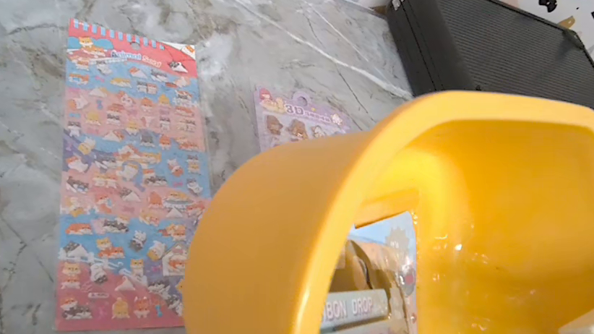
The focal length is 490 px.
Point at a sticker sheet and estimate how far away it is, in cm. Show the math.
Location: (134, 188)
Endpoints: (63, 175), (209, 181)
Size in pixels = sqrt((209 - 63)^2 + (181 - 175)^2) = 146 px
Real size: about 9.1 cm
Depth = focal length * real size / size in pixels = 490 * 9.1 / 146 = 30.5 cm
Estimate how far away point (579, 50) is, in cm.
63.2
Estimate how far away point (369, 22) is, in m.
0.544
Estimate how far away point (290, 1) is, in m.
0.491
